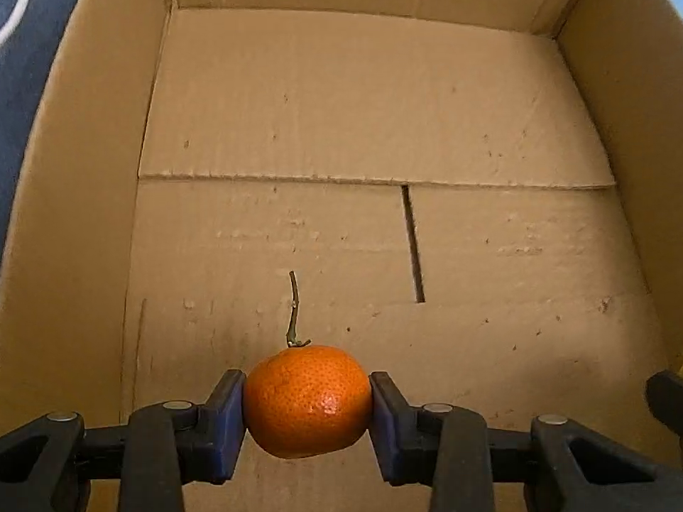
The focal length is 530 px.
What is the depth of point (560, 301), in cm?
23.8
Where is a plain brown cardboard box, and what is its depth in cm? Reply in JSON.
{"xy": [404, 94], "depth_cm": 28.2}
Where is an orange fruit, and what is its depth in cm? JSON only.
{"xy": [309, 395], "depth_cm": 12.2}
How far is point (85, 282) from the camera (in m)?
0.175
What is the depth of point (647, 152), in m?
0.240
